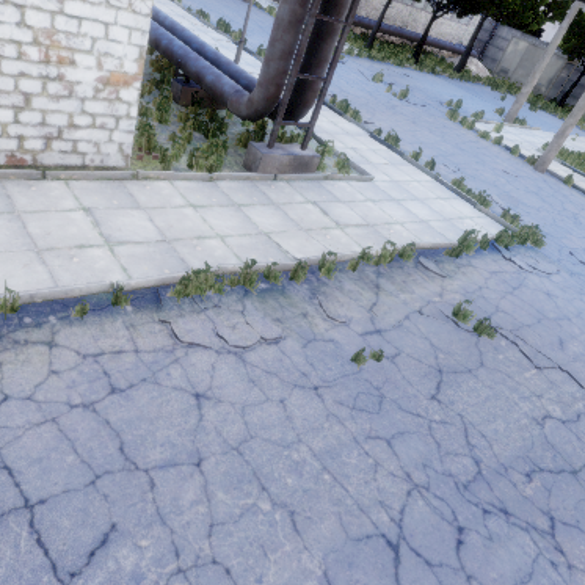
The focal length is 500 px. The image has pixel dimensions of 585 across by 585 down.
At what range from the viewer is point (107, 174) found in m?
9.00

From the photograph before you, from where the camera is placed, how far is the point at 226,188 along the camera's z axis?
409 inches

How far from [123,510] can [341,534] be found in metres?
2.14

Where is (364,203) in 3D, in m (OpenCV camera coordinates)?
(1.70, -2.11, 12.31)

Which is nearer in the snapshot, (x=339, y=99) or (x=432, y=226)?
(x=432, y=226)

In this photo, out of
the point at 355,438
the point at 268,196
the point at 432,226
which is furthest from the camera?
the point at 432,226

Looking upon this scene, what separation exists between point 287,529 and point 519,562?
8.68 ft

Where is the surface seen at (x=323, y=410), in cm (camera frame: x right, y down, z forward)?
(38, 148, 622)

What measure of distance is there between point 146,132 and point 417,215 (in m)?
6.73

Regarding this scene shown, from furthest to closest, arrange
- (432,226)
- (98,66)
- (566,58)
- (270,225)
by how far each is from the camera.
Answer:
1. (566,58)
2. (432,226)
3. (270,225)
4. (98,66)

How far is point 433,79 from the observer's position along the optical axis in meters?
33.5

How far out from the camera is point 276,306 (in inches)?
302

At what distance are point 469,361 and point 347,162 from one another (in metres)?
6.59

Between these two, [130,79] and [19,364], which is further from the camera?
[130,79]

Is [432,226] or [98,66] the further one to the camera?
[432,226]

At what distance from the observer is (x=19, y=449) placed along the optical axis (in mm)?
4448

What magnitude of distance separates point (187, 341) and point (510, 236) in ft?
31.7

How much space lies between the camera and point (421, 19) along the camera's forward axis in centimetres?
4296

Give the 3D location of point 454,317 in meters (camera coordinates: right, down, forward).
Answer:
(2.87, 0.48, 9.17)

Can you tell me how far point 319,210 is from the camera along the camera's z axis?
435 inches

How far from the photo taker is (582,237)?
1599 cm

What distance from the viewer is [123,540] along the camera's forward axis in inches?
162

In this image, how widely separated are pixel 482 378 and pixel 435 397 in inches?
48.4
